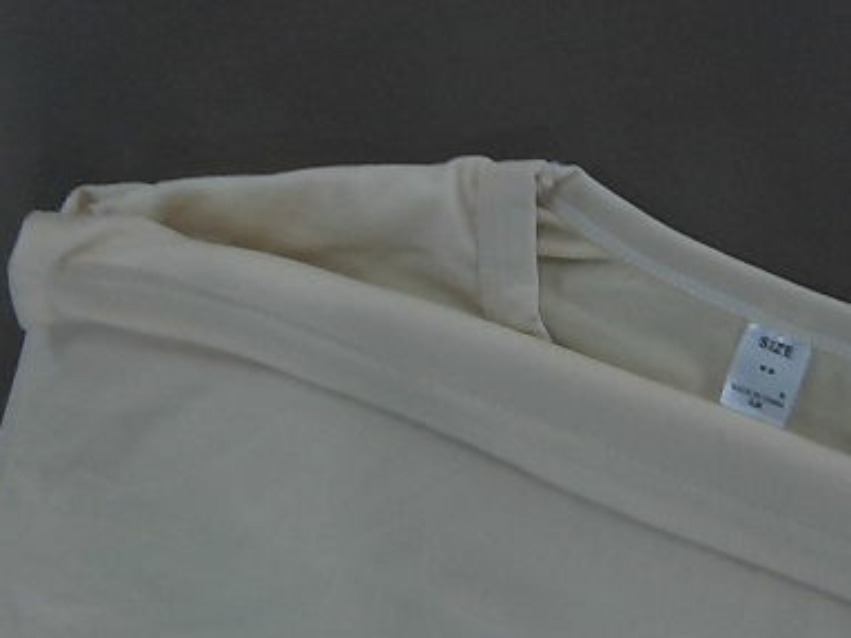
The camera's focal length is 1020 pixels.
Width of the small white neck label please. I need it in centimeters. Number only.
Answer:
2.1
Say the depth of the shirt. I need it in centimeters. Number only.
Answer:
33.4
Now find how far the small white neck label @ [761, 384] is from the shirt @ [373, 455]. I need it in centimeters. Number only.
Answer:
12.5
